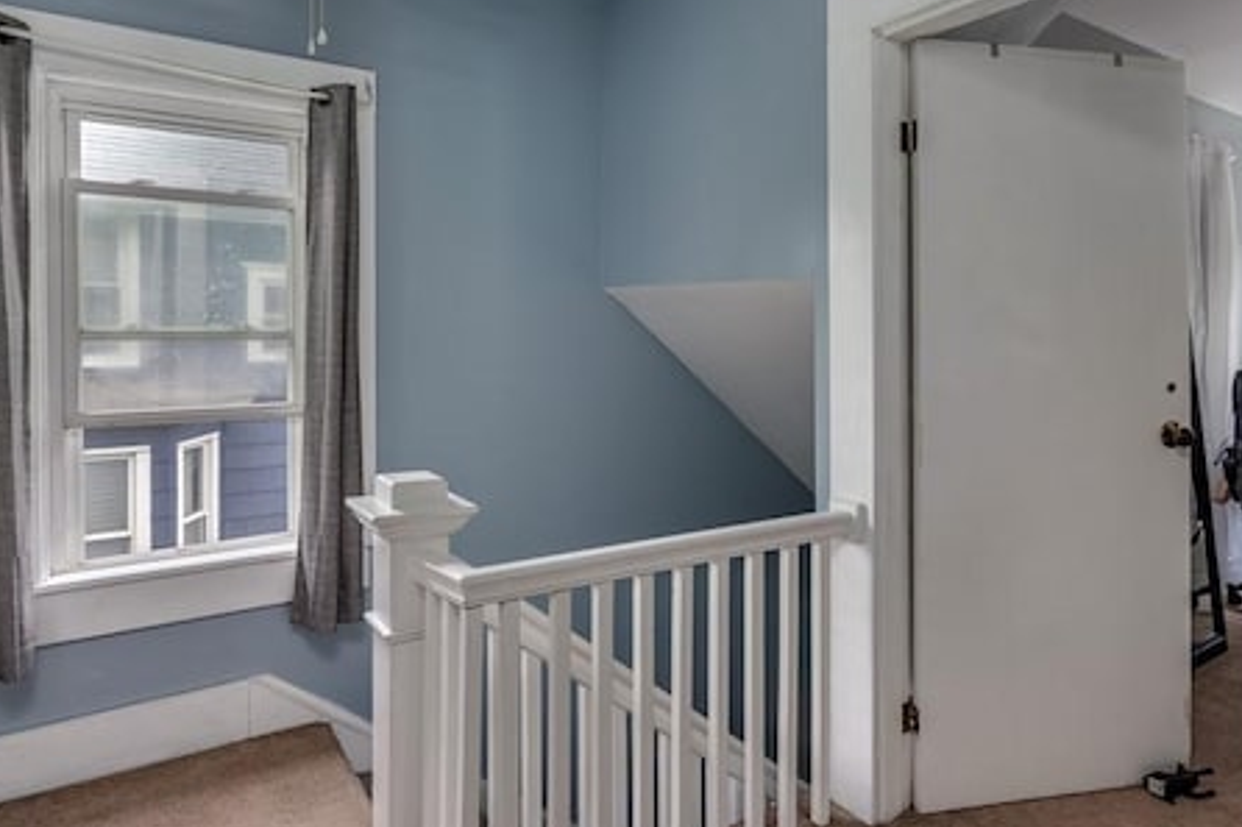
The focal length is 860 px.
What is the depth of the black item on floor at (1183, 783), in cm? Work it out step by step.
Opposite edges: (1142, 783), (1214, 774)
Actual span ≈ 17.7 cm
Span in the image = sqrt((1214 - 1142)^2 + (783 - 774)^2) = 73 px
Distance = focal length * actual span / span in the image = 860 * 17.7 / 73 = 208.5 cm
